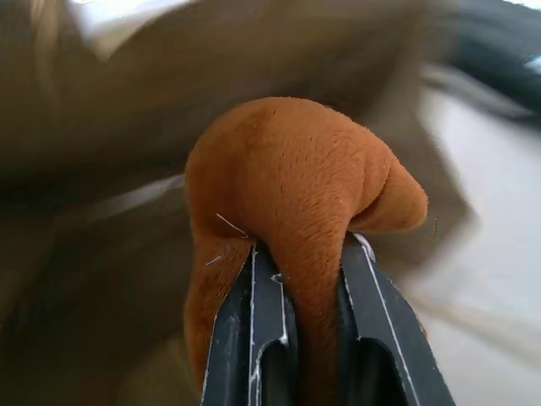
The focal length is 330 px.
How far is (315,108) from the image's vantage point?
0.277 ft

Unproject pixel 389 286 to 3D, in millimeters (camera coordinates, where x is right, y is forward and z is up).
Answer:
(25, 66, -17)

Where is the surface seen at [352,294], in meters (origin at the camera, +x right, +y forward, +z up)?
(0.016, 0.063, -0.017)

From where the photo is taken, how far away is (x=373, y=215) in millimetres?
91

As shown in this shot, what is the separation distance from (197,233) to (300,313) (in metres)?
0.051

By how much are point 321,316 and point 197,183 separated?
53 millimetres

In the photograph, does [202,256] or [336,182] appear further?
[202,256]

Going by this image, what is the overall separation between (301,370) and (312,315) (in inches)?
0.46

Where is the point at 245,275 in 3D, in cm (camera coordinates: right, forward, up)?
(-0.4, 7.2, -1.5)

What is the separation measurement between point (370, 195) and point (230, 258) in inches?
1.62

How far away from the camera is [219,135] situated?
9.0 centimetres

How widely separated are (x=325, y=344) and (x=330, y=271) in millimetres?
14

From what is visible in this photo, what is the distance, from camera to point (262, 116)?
0.084 metres

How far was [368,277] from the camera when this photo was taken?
6.7cm

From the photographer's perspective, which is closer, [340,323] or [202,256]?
[340,323]

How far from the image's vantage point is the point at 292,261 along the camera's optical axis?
67 millimetres

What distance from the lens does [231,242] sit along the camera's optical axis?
0.312 feet

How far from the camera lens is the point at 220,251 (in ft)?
0.316

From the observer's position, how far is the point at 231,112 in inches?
3.68

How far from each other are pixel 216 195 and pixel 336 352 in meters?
0.050

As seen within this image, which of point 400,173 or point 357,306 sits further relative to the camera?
point 400,173
